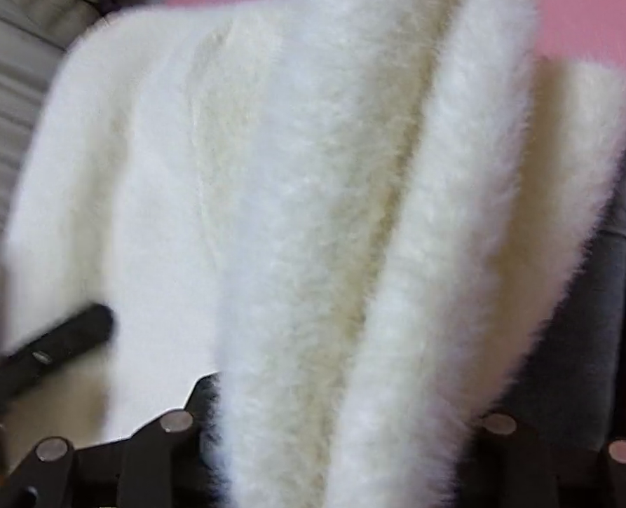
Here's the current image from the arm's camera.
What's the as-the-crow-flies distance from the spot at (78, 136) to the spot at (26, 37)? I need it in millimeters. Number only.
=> 1678
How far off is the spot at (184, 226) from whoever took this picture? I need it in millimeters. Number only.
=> 154
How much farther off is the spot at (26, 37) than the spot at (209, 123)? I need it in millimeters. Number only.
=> 1104
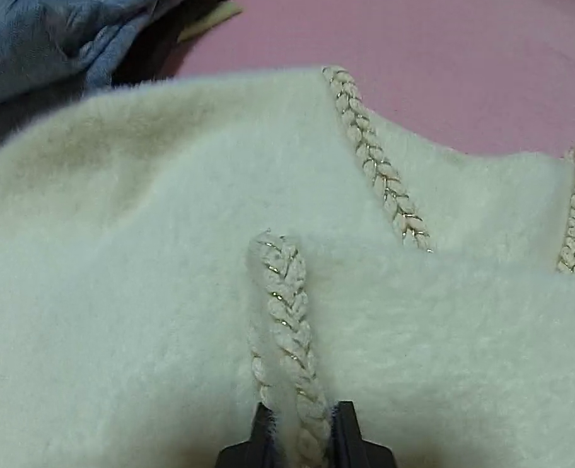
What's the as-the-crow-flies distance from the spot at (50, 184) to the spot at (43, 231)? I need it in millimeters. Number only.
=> 23
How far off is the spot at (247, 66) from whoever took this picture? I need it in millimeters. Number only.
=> 233
